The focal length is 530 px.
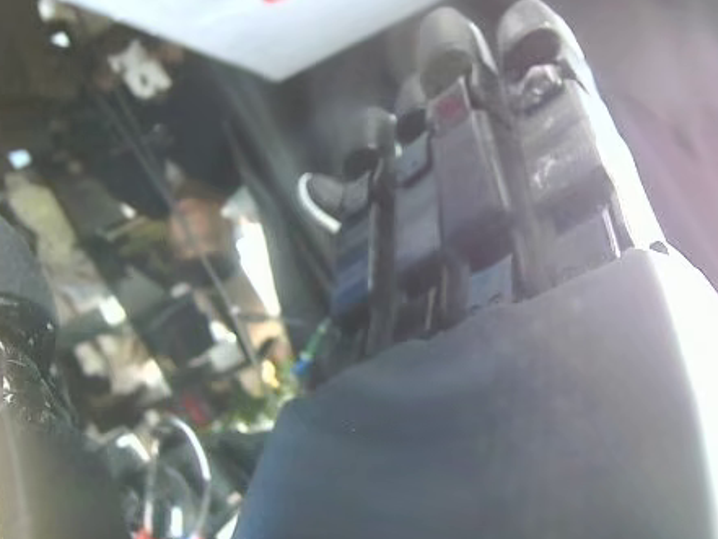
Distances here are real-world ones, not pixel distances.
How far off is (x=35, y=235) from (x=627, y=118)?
7.361 ft

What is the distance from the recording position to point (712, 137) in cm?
81.5

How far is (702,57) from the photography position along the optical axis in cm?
78.7

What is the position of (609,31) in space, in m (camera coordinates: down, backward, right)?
(-0.385, -0.823, 0.404)

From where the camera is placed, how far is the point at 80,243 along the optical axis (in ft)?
7.527

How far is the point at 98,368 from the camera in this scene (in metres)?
2.473

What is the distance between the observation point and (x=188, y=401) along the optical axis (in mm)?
2567

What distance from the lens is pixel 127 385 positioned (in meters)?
2.514

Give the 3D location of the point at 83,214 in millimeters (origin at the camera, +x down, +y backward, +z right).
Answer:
(-227, -2263, -1109)

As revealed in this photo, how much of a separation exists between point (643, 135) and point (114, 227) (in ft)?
6.763

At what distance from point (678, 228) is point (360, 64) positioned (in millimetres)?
621

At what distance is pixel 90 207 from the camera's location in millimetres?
2260

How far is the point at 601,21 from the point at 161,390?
2340 millimetres

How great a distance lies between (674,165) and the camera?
33.55 inches

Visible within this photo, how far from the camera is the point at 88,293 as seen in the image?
236.1 cm

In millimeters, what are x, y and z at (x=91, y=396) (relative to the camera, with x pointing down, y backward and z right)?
(563, -2512, -1182)

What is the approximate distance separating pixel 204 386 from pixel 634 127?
2.205 meters
